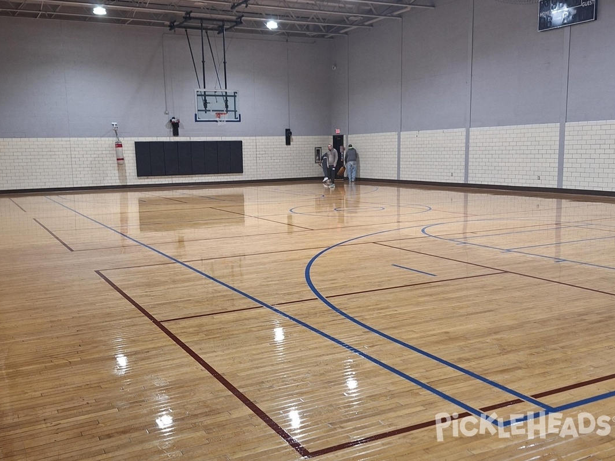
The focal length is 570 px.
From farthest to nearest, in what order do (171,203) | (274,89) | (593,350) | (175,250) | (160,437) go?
(274,89) → (171,203) → (175,250) → (593,350) → (160,437)

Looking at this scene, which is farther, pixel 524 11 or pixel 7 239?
pixel 524 11

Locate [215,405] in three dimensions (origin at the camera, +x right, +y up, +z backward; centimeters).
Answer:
(-46, -87, -285)

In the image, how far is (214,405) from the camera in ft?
9.36

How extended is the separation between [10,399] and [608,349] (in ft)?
11.3

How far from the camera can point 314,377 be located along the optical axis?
10.5 ft

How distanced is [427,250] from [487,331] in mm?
3214

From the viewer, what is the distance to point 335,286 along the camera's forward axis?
5342 mm

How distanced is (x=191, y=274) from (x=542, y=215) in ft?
24.4

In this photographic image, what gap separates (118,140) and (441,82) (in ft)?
37.3

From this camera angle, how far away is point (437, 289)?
516 centimetres

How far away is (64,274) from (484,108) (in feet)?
47.3

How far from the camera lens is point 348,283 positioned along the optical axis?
5.45 metres

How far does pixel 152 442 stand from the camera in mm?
2485

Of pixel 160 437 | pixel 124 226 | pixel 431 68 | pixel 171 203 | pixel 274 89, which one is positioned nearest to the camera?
pixel 160 437

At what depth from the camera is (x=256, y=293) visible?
5.11 metres

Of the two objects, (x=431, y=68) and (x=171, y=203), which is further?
(x=431, y=68)

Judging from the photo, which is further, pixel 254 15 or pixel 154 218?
pixel 254 15

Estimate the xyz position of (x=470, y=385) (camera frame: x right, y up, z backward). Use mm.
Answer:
(855, -817, -3042)

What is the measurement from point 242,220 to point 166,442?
8.23 metres

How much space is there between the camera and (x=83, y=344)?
12.4 ft

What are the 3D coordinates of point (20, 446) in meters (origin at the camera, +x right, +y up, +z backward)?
(-1.24, -0.93, -2.45)

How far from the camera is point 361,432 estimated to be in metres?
2.56
